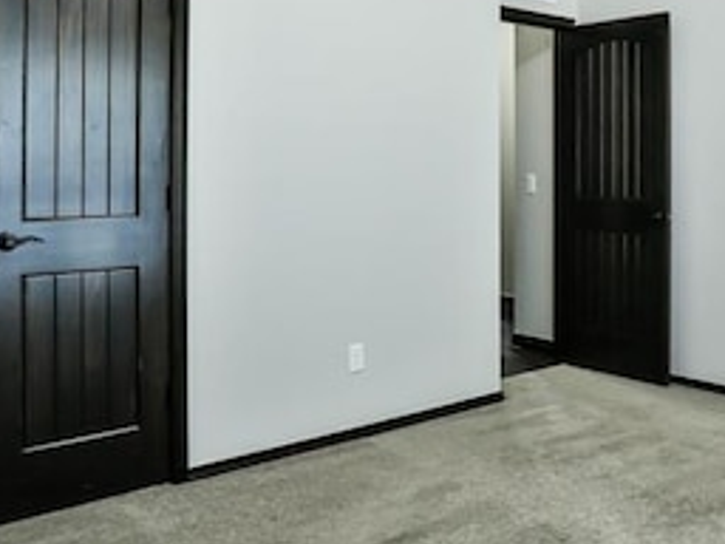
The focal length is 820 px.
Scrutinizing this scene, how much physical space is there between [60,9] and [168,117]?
1.79 ft

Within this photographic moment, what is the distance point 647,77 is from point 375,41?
1.80m

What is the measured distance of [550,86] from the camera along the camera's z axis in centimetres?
535

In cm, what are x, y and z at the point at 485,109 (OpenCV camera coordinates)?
(67, -88, 430)

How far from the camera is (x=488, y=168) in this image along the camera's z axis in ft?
14.3

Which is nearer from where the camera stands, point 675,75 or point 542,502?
point 542,502

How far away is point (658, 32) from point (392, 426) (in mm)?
2669

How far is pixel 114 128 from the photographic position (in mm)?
3349

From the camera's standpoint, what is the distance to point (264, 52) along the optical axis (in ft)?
11.8

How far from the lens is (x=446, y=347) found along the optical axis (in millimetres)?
4305

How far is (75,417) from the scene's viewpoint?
11.2 ft

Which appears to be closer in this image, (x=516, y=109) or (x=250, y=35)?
(x=250, y=35)

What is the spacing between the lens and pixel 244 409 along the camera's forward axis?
12.2 ft

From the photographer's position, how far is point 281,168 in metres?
3.70

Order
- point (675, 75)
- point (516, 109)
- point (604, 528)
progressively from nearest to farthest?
point (604, 528)
point (675, 75)
point (516, 109)

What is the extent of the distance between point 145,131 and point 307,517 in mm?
1585

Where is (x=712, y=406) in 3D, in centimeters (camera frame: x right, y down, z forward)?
(188, 72, 430)

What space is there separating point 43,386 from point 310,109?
149 centimetres

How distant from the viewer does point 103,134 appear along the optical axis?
3.33 m

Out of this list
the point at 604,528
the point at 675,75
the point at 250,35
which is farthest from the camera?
the point at 675,75

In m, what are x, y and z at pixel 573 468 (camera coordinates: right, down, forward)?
(0.90, 0.81, 3.50)

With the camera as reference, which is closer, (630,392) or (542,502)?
(542,502)

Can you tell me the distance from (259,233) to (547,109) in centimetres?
258
